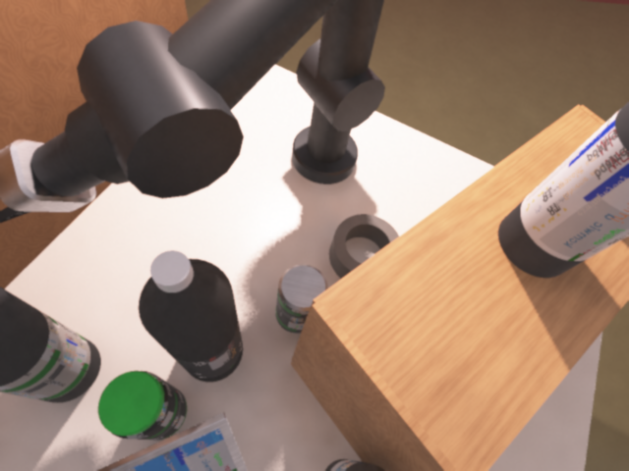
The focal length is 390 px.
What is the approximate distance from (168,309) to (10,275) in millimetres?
688

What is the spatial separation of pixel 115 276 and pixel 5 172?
0.957 feet

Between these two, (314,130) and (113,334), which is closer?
(113,334)

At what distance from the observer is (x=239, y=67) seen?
1.063 feet

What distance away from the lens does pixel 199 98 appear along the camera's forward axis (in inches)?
11.19

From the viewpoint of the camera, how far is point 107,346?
1.846 ft

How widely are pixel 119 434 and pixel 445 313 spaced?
33.8cm

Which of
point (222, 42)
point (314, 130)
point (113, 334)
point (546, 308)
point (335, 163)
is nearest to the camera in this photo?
point (222, 42)

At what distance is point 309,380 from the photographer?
0.531 m

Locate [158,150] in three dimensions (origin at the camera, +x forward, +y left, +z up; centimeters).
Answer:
(28.7, 11.5, 6.3)

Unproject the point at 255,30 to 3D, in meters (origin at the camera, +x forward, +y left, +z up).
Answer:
(0.325, 0.049, 0.170)

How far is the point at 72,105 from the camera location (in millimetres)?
741

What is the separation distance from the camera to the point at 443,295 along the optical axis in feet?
1.168

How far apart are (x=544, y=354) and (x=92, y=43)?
0.452m

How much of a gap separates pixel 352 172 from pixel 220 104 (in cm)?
48.4

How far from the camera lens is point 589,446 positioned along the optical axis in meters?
1.418

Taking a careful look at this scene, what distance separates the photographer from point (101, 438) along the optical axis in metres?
0.510

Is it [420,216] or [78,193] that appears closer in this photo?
[78,193]

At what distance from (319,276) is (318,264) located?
0.142 metres

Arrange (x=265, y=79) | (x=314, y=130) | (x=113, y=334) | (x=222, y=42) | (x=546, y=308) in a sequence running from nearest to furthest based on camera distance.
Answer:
(x=222, y=42), (x=546, y=308), (x=113, y=334), (x=314, y=130), (x=265, y=79)

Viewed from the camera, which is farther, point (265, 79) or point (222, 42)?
point (265, 79)

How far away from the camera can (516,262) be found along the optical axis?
377mm

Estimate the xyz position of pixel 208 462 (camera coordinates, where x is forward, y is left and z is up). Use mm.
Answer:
(400, 108, -233)
